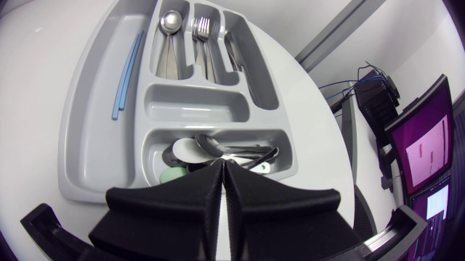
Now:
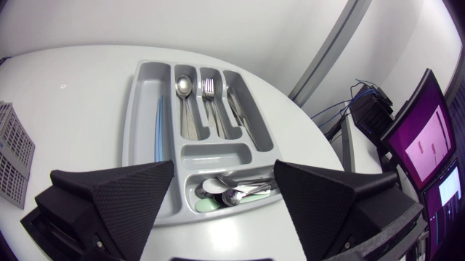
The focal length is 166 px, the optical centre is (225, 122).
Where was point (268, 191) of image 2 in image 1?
[267, 166]
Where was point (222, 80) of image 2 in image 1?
[221, 20]
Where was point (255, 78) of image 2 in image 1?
[260, 31]
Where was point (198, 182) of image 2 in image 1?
[169, 141]
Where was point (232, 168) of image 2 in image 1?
[219, 125]
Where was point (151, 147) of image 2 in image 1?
[113, 89]
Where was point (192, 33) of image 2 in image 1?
out of view
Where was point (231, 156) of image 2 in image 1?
[220, 110]
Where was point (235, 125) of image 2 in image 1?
[231, 70]
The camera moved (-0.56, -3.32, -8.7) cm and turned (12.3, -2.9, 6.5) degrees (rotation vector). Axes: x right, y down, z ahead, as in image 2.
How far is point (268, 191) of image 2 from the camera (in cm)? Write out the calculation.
In image 1: (267, 166)
Lens distortion: too large to triangulate
Depth by eye ~ 28.5 cm
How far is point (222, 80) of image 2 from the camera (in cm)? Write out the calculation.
In image 1: (221, 20)
Lens distortion: too large to triangulate
Depth by eye ~ 41.0 cm
